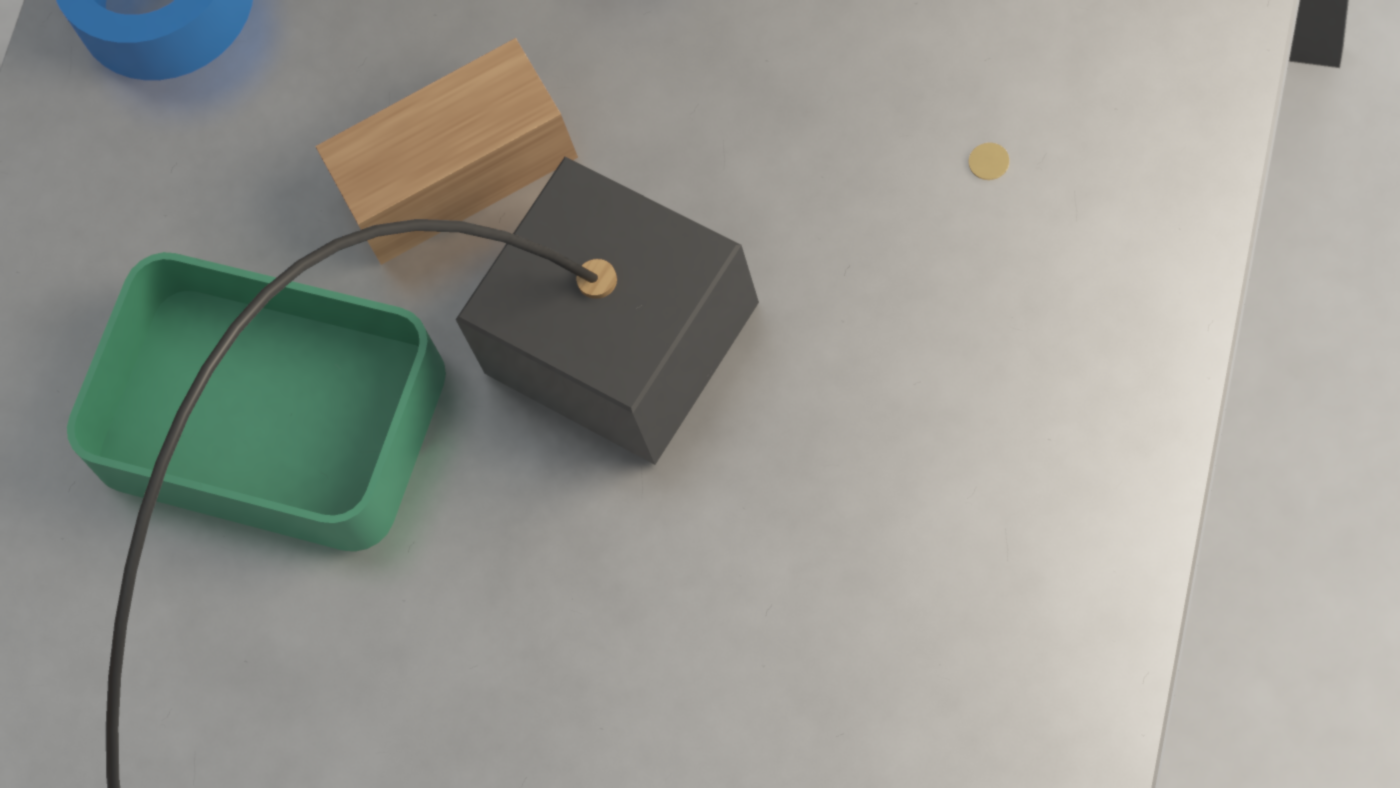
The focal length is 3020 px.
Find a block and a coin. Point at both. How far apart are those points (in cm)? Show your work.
Block: at (449, 148), depth ≈ 174.1 cm
Coin: at (989, 161), depth ≈ 175.0 cm
Gap in the image plane ≈ 31.2 cm
Depth gap = 175.0 − 174.1 = 0.9 cm
Distance = √(gap in the image plane² + depth gap²) = √(31.2² + 0.9²) = 31.2 cm
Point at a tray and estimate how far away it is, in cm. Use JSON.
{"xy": [270, 409], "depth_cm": 175.4}
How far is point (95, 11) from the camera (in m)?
1.821
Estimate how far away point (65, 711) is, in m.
1.704
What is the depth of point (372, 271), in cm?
178.2
